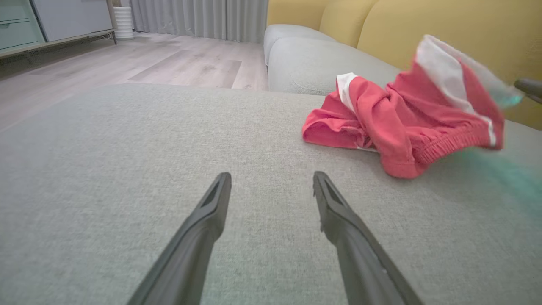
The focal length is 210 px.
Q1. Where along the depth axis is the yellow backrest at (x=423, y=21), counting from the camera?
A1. The yellow backrest at (x=423, y=21) lies at roughly 33.5 in from the camera.

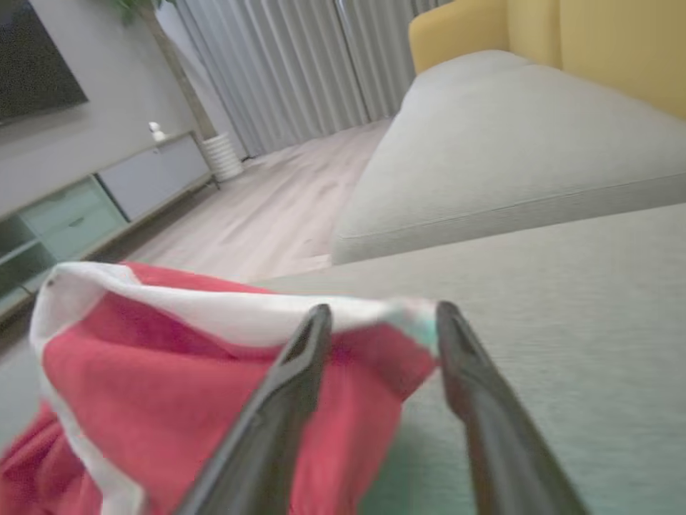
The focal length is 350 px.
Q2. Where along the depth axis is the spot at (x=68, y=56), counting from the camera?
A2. The spot at (x=68, y=56) lies at roughly 94.9 in from the camera.

